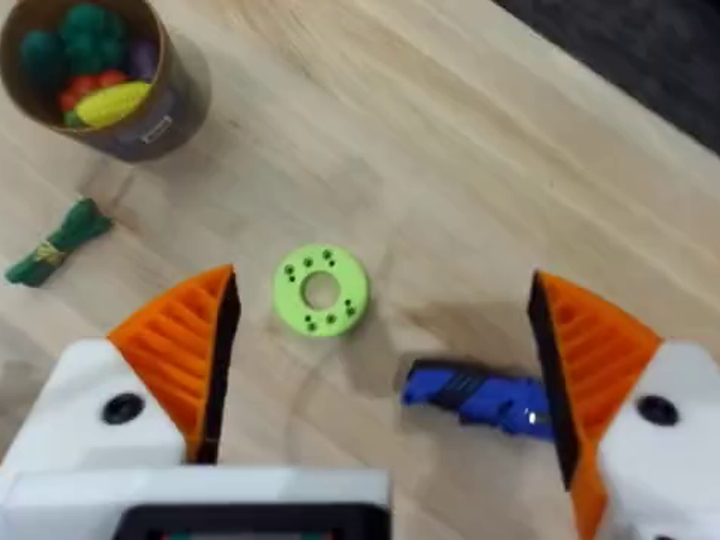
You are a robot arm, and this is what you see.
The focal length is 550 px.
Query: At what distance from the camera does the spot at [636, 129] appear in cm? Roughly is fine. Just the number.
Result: 53
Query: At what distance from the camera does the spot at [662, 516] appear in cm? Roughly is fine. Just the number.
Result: 11
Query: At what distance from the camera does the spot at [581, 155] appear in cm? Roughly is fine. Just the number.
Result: 53
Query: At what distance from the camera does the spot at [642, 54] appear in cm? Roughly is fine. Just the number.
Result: 141
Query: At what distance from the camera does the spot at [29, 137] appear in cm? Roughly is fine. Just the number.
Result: 56
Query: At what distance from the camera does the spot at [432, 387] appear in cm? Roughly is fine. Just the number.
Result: 48
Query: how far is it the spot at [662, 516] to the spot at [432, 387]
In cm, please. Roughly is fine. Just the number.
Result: 37
